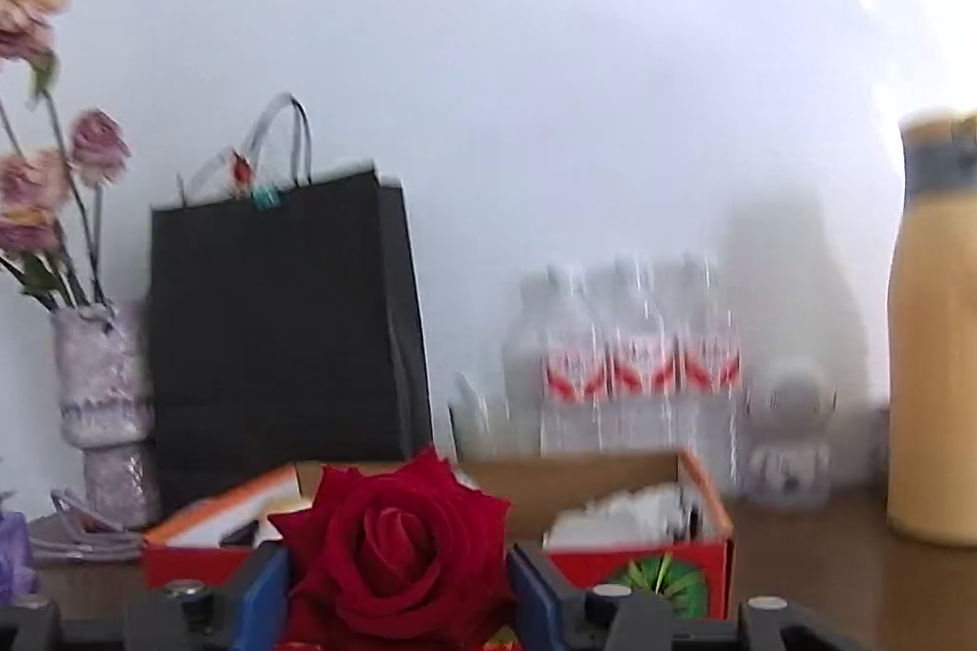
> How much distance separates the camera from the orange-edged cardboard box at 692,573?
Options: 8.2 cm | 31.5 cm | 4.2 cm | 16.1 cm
31.5 cm
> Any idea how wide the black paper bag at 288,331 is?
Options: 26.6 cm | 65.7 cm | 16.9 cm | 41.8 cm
26.6 cm
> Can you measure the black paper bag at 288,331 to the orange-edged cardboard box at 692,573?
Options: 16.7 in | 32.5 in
16.7 in
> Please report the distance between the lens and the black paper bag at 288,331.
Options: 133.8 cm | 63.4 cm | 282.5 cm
63.4 cm
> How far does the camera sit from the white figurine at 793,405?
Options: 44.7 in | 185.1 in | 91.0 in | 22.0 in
22.0 in
